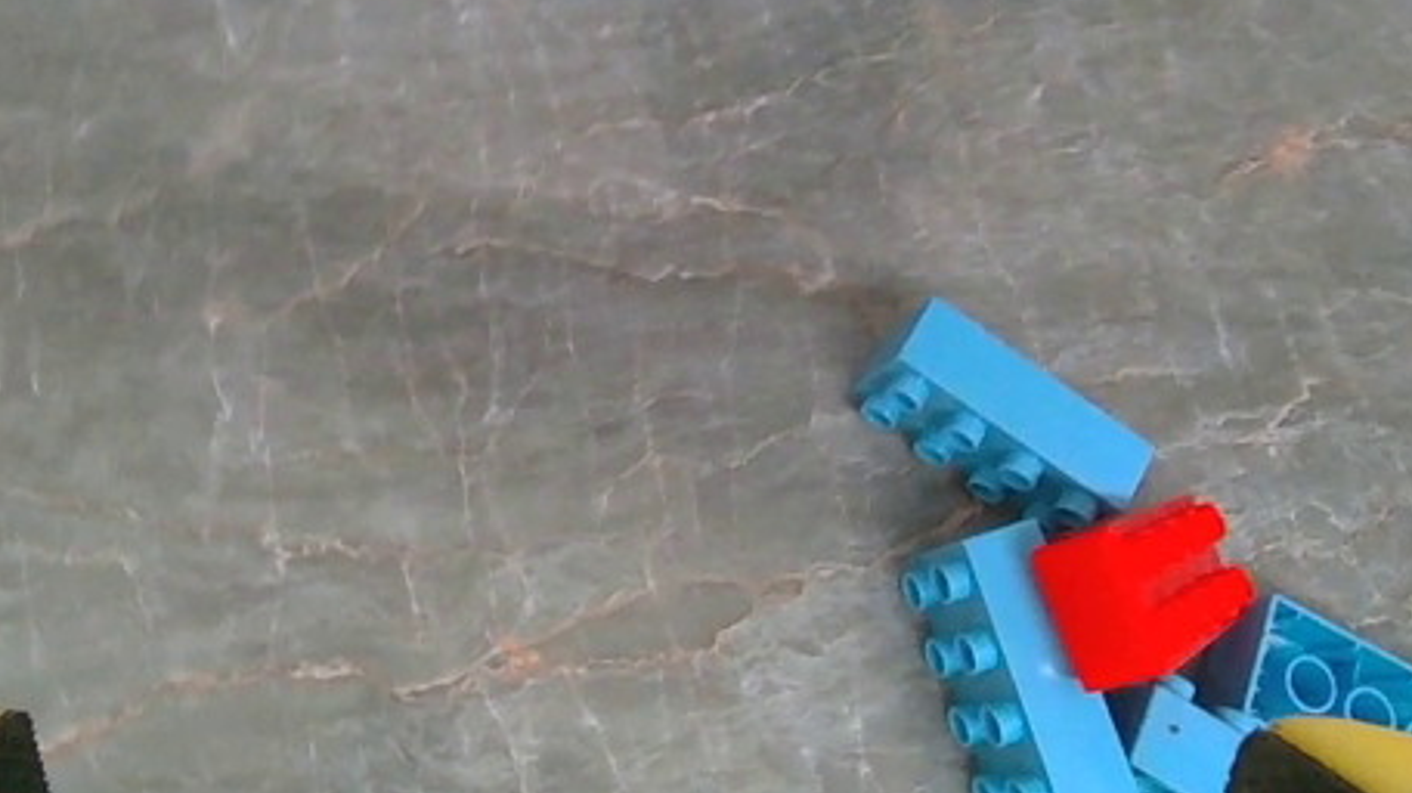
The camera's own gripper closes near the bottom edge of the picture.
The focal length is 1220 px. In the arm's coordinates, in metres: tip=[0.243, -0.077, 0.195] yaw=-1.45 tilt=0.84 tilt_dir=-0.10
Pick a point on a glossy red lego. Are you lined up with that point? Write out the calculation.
Glossy red lego: at (1137, 587)
Going straight down, the gripper lands at: (455, 781)
Gap right in the image ≈ 0.138 m
Gap up in the image ≈ 0.037 m
Image right, in the arm's axes = (cos(yaw), sin(yaw)) = (cos(-1.45), sin(-1.45)) = (0.121, -0.993)
Image up, in the arm's axes = (-sin(yaw), cos(yaw)) = (0.993, 0.121)
Move = gap right × image right + gap up × image up = 0.138 × (0.121, -0.993) + 0.037 × (0.993, 0.121) = (0.053, -0.133) m
New position = tip + move = (0.243, -0.077) + (0.053, -0.133) = (0.296, -0.210) m
Length of the move = √(0.053² + (-0.133)²) = 0.143 m
Lined up (within 0.02 m)? 0.143 ≥ 0.02, so no
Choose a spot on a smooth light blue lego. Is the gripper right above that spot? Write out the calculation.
Smooth light blue lego: at (952, 385)
Going straight down, the gripper lands at: (455, 781)
Gap right in the image ≈ 0.108 m
Gap up in the image ≈ 0.085 m
Image right, in the arm's axes = (cos(yaw), sin(yaw)) = (cos(-1.45), sin(-1.45)) = (0.121, -0.993)
Image up, in the arm's axes = (-sin(yaw), cos(yaw)) = (0.993, 0.121)
Move = gap right × image right + gap up × image up = 0.108 × (0.121, -0.993) + 0.085 × (0.993, 0.121) = (0.097, -0.097) m
New position = tip + move = (0.243, -0.077) + (0.097, -0.097) = (0.340, -0.174) m
Length of the move = √(0.097² + (-0.097)²) = 0.137 m
Lined up (within 0.02 m)? 0.137 ≥ 0.02, so no
